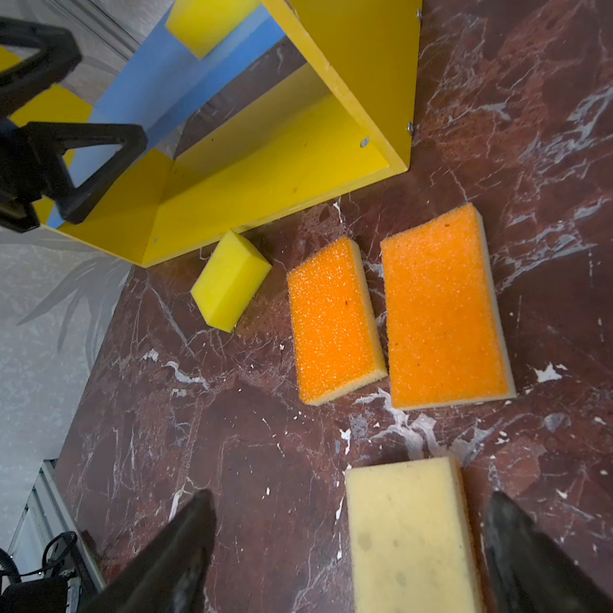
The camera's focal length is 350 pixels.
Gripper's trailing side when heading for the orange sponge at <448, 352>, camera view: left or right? Left
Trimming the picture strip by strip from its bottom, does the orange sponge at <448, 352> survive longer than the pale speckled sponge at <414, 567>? Yes
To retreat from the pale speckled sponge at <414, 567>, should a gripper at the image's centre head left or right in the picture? Left
